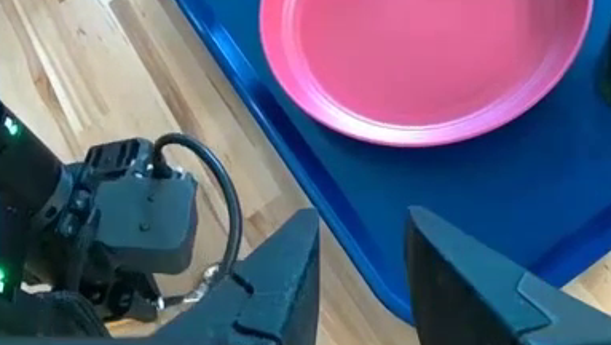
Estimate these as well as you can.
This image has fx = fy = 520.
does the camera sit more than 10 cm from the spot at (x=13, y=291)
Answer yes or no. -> yes
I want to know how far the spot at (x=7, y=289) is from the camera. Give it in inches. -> approximately 8.7 in
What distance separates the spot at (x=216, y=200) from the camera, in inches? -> approximately 16.8 in
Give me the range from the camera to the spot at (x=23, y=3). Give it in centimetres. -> approximately 55.1 cm
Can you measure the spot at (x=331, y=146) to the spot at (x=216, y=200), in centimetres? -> approximately 10.4 cm
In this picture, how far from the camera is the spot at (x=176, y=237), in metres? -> approximately 0.317 m
